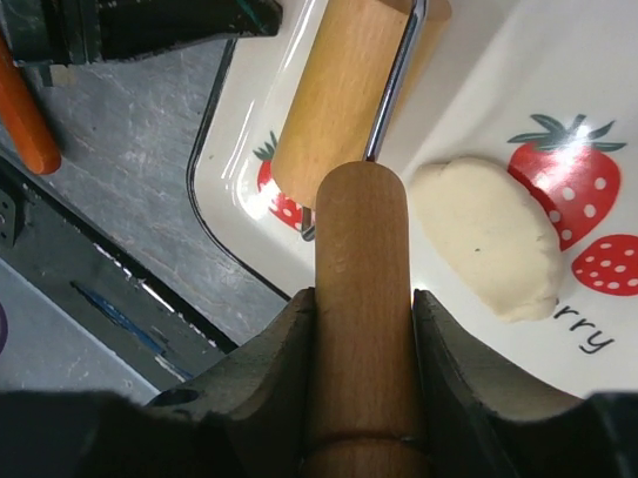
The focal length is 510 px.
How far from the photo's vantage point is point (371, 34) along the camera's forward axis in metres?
0.160

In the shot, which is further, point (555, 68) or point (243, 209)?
point (243, 209)

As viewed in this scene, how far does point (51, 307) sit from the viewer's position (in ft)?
1.634

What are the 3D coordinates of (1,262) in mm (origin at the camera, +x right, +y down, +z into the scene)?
(-292, 22, 501)

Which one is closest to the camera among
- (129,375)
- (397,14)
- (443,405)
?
(443,405)

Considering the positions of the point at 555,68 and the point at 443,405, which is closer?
the point at 443,405

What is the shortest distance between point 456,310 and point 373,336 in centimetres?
16.5

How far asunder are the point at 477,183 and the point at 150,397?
40.0cm

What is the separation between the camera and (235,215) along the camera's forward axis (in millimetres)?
316

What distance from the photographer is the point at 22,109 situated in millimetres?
346

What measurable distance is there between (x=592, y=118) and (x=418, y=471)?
0.509 ft

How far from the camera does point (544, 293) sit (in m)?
0.216

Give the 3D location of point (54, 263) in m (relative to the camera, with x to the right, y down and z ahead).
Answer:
(-0.221, 0.021, 0.452)

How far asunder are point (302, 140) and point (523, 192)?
0.098 m

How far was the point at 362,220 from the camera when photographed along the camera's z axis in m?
0.139

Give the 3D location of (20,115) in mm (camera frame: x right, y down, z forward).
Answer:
(-190, -79, 346)

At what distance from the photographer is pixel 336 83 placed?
17.6 centimetres

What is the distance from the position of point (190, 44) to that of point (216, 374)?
0.164m

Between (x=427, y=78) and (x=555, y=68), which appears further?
(x=427, y=78)

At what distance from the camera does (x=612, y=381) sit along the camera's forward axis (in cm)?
24.1

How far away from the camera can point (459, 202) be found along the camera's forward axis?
0.747 feet

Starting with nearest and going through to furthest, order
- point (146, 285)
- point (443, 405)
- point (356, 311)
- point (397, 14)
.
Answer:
1. point (443, 405)
2. point (356, 311)
3. point (397, 14)
4. point (146, 285)

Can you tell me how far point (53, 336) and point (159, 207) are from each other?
266 mm
